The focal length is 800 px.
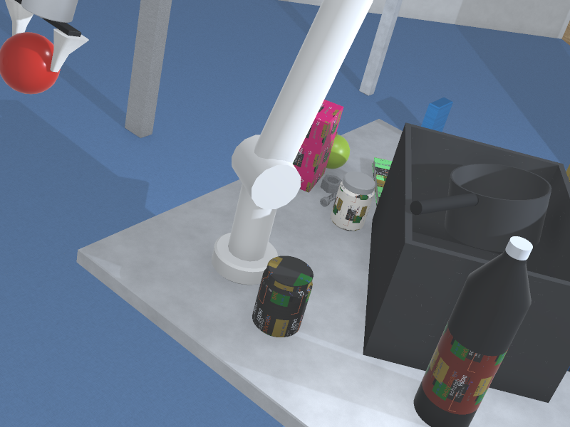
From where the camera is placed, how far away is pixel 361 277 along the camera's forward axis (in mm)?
1412

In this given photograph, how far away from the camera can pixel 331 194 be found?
159.9 cm

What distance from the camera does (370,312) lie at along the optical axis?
1.284 meters

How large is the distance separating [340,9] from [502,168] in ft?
1.642

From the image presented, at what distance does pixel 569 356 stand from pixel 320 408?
0.386 metres

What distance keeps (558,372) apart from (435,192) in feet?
1.432

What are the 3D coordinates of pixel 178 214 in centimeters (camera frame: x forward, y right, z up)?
(144.7, -19.3, -0.2)

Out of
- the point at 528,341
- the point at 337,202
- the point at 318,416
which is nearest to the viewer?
the point at 318,416

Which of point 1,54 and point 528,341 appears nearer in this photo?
point 1,54

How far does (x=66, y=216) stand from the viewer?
259.9 centimetres

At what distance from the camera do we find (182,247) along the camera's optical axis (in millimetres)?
1369

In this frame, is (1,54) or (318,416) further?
(318,416)

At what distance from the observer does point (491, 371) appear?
3.561 feet

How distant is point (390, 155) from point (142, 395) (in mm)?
882

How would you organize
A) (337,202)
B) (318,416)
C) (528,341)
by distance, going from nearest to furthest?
(318,416), (528,341), (337,202)

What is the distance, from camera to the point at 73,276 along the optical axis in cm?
236.5

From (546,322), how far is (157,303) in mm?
585

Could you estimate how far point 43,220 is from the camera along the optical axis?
255.6cm

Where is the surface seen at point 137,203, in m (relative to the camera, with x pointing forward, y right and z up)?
(2.751, -0.508, 0.036)

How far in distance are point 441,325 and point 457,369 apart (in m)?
0.117

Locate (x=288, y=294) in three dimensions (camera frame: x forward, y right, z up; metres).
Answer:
(1.181, 0.006, -0.120)

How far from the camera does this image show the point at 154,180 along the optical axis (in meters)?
2.894
